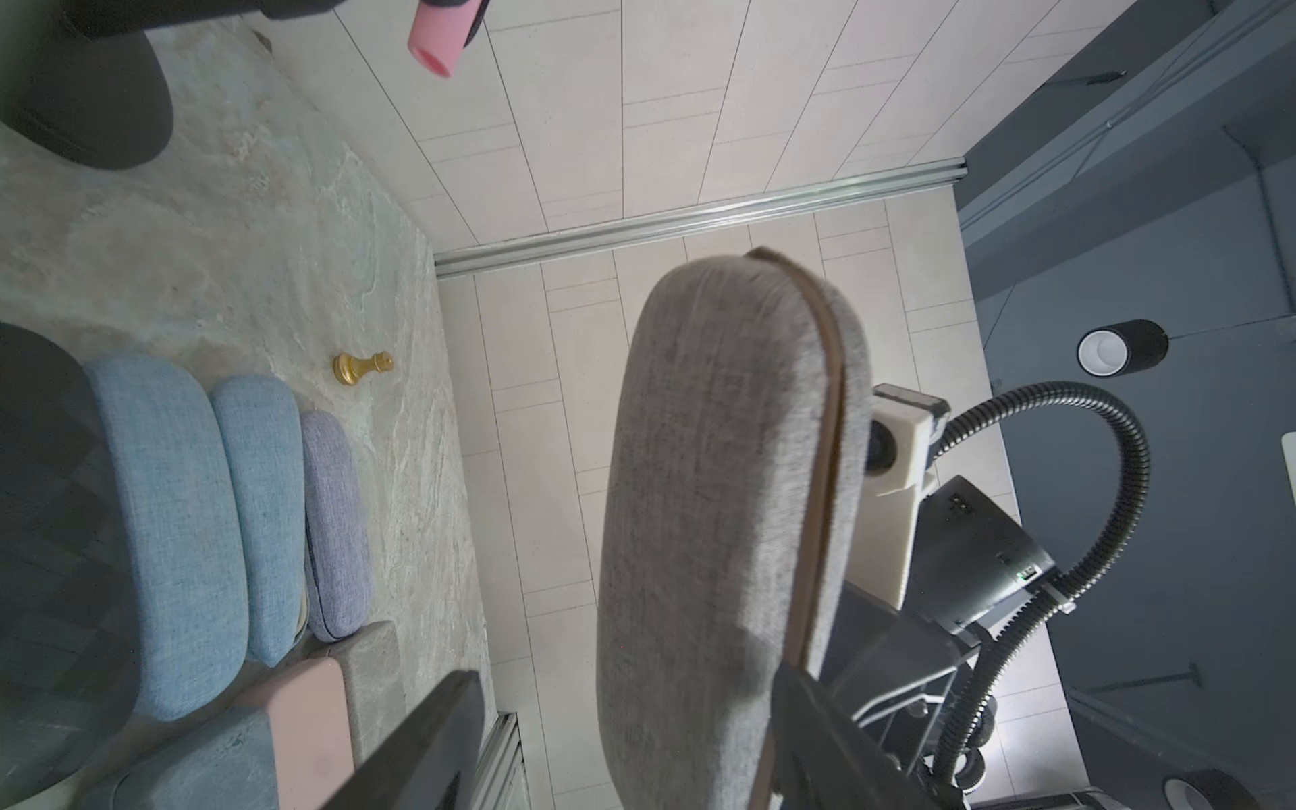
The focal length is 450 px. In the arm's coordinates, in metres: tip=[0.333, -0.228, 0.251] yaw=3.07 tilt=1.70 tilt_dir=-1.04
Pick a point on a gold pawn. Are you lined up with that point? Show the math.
Gold pawn: pixel (361, 366)
Going straight down, the gripper lands at: (630, 681)
Error right in the image ≈ -0.202 m
Error up in the image ≈ 0.306 m
Image right, in the arm's axes = (cos(yaw), sin(yaw)) = (cos(3.07), sin(3.07)) = (-0.997, 0.072)
Image up, in the arm's axes = (-sin(yaw), cos(yaw)) = (-0.072, -0.997)
Move = error right × image right + error up × image up = -0.202 × (-0.997, 0.072) + 0.306 × (-0.072, -0.997) = (0.179, -0.320) m
New position = tip + move = (0.333, -0.228) + (0.179, -0.320) = (0.512, -0.548) m
Distance to move = √(0.179² + (-0.320)²) = 0.367 m
Lined up (within 0.02 m)? 0.367 ≥ 0.02, so no
